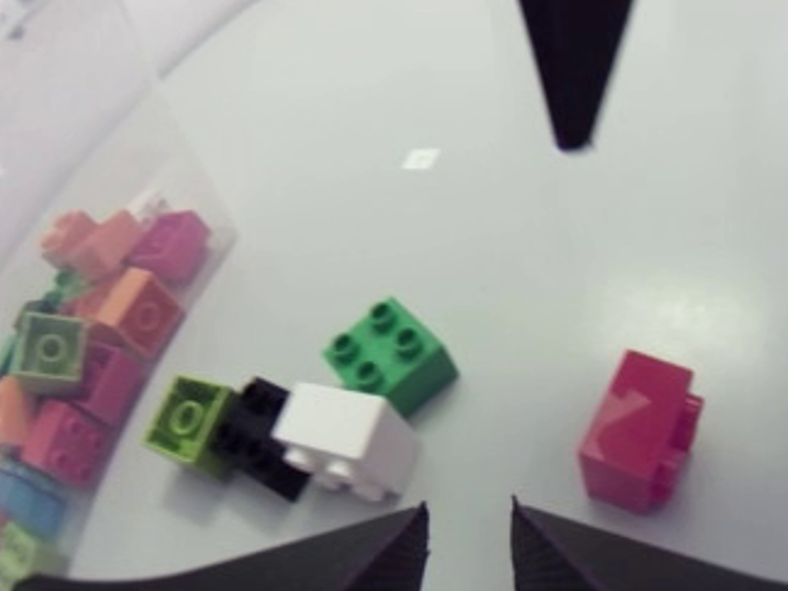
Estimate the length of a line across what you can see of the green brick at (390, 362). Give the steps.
Real size: about 3.6 cm
Endpoints: (357, 323), (425, 403)
Size in pixels = sqrt((425 - 357)^2 + (403 - 323)^2) = 105 px
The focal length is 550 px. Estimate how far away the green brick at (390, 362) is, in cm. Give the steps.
Depth = focal length * real size / size in pixels = 550 * 3.6 / 105 = 18.9 cm
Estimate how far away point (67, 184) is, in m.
0.166
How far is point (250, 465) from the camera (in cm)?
16.7
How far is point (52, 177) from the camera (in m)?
0.159
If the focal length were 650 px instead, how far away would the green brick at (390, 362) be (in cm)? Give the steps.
Depth = focal length * real size / size in pixels = 650 * 3.6 / 105 = 22.3 cm
